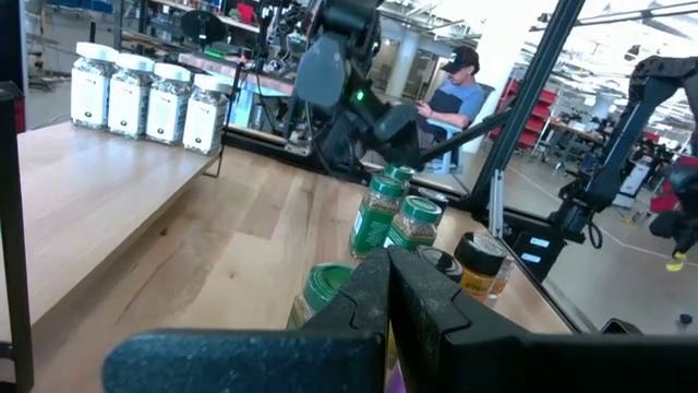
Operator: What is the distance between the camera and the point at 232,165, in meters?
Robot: 0.642
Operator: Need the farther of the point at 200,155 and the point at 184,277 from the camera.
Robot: point at 200,155
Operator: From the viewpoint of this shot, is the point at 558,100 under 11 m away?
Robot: Yep
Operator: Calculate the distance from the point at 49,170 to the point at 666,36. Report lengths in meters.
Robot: 5.410
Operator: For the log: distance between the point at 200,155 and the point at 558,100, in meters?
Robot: 4.952
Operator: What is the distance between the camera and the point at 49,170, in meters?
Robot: 0.355
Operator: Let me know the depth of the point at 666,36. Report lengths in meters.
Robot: 3.830
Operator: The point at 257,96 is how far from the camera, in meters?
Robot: 2.236
